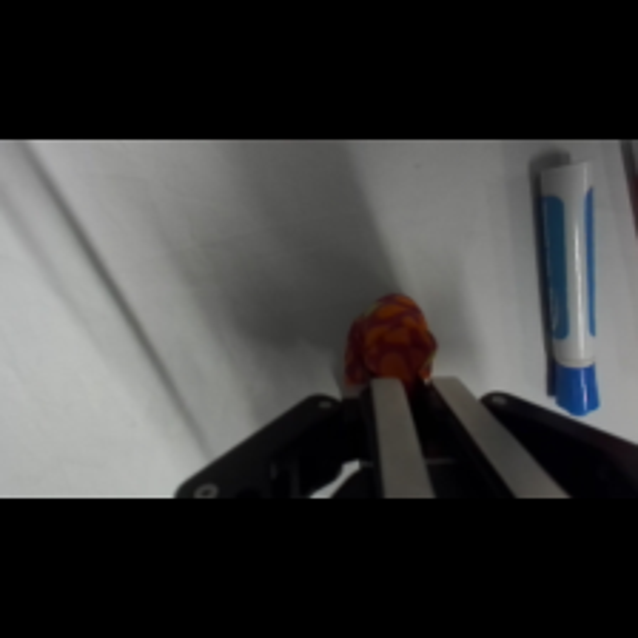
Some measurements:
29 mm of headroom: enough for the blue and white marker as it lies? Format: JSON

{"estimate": true}

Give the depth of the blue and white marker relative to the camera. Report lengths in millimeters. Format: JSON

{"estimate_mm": 144}

